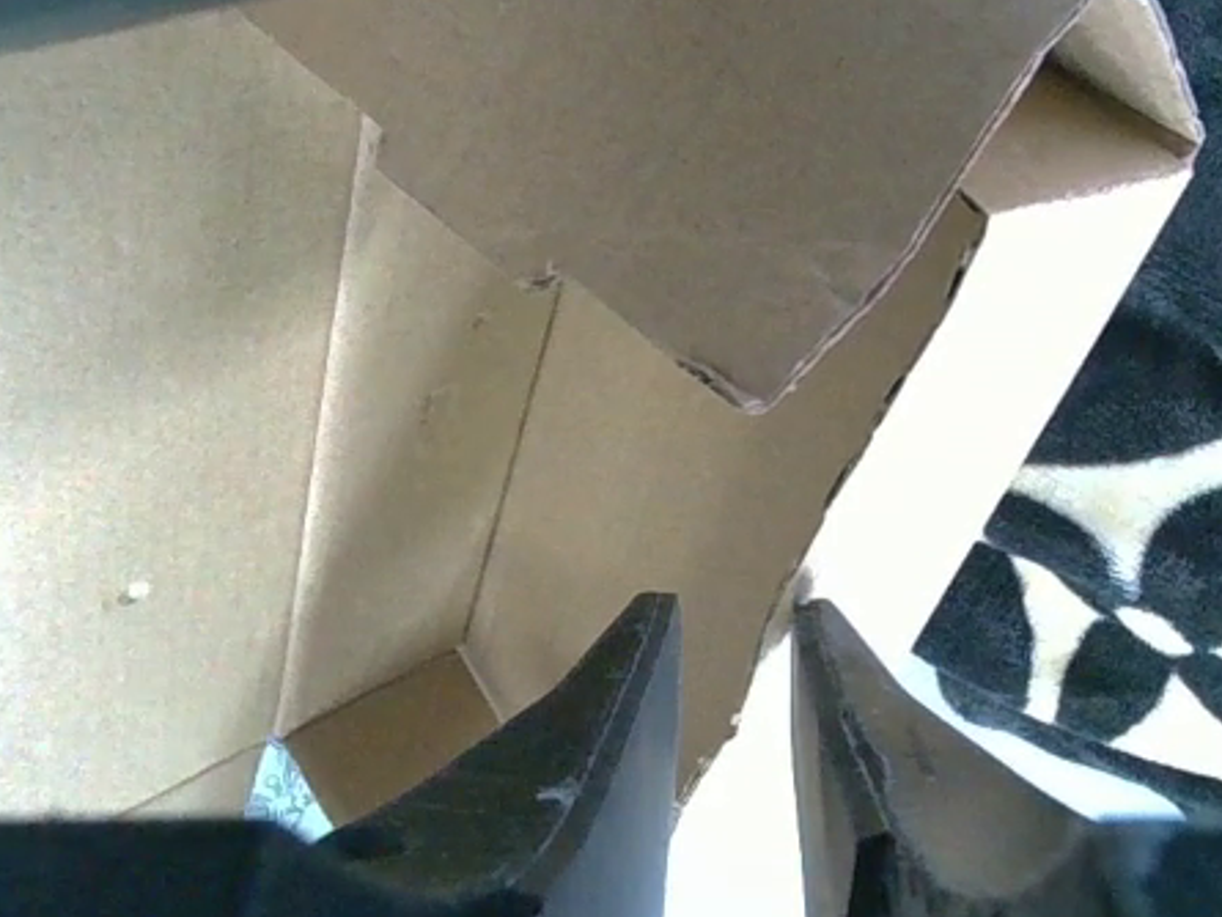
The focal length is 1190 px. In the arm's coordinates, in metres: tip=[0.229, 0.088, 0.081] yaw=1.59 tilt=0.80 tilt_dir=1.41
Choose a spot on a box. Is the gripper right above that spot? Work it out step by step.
Box: at (204, 361)
Spot straight below the gripper: (753, 617)
Gap right in the image: about -0.028 m
Gap up in the image: about 0.006 m
Image right, in the arm's axes = (cos(yaw), sin(yaw)) = (cos(1.59), sin(1.59)) = (-0.019, 1.000)
Image up, in the arm's axes = (-sin(yaw), cos(yaw)) = (-1.000, -0.019)
Move = gap right * image right + gap up * image up = -0.028 * (-0.019, 1.000) + 0.006 * (-1.000, -0.019) = (-0.005, -0.028) m
Target = tip + move = (0.229, 0.088) + (-0.005, -0.028) = (0.224, 0.060) m
Distance to move = sqrt((-0.005)^2 + (-0.028)^2) = 0.028 m
Lined up (within 0.02 m)? 0.028 >= 0.02, so no
